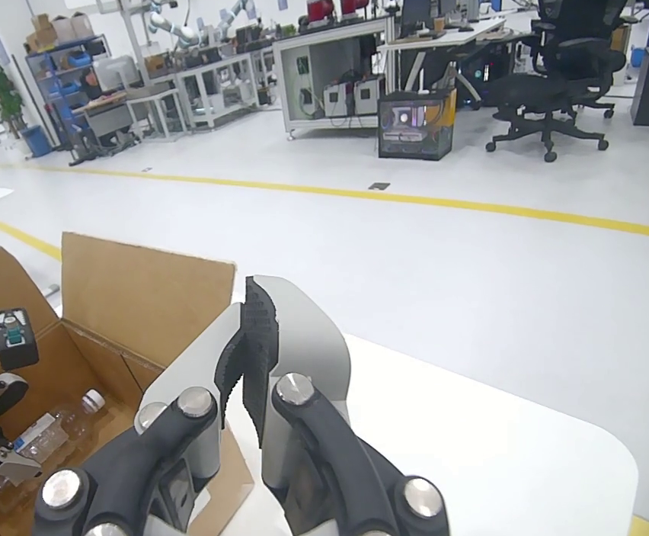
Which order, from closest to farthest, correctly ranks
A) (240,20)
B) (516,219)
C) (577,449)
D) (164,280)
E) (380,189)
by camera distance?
(164,280), (577,449), (516,219), (380,189), (240,20)

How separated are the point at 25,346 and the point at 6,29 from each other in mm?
5824

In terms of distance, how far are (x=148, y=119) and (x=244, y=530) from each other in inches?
217.20

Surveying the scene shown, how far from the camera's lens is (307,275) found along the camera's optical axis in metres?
1.823

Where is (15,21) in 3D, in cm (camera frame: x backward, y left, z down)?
(-392.1, 369.8, -305.1)

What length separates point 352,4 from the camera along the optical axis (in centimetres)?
372.1

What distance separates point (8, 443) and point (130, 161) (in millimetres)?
4505

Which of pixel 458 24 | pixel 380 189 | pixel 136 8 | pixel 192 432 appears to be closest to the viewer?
pixel 192 432

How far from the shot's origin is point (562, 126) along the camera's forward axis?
2.679 metres

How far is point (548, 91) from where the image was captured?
8.561 feet

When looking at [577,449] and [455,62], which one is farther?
[455,62]

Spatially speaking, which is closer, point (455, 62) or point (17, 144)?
point (455, 62)

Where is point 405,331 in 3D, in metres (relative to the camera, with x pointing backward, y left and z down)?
(-1.459, -0.294, 0.251)

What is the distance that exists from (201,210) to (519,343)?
2166mm

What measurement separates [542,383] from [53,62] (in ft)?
19.493

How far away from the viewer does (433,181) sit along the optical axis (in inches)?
100.30

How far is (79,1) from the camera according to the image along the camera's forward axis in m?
5.165

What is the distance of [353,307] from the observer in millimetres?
1597

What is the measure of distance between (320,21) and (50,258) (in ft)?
10.035

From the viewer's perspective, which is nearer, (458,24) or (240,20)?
(458,24)

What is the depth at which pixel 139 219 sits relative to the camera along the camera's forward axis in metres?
2.664

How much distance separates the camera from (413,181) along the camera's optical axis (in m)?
2.571

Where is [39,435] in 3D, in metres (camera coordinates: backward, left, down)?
(-0.380, 0.360, 0.212)
